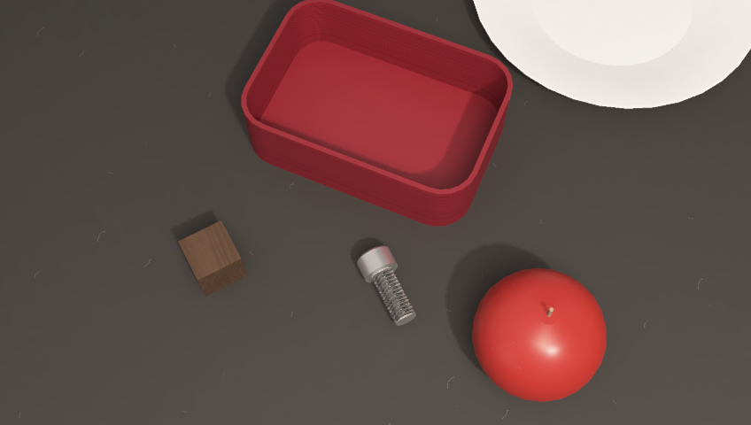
Measure how far the bolt at <386, 282> and the bin at <377, 110> are from each other.
Answer: 5.7 in
What's the spatial distance between the spot at pixel <742, 30> and the spot at pixel <136, 385>?
Answer: 20.4 in
What depth does the camera see the bolt at <386, 282> at?
Answer: 25.0 in
distance camera the bin at <377, 110>
Answer: 27.9 in
How far does the camera sit from the cube at <212, 258>?
Answer: 24.7 in
Which of the spot at pixel <707, 396> and the spot at pixel <742, 30> is at the front, depth-wise?
Answer: the spot at pixel <707, 396>
From where this photo was taken, how far away is the spot at pixel <12, 54>?
Answer: 28.9 in
Quick one: depth of the spot at pixel <401, 142>?
Answer: 27.4 in
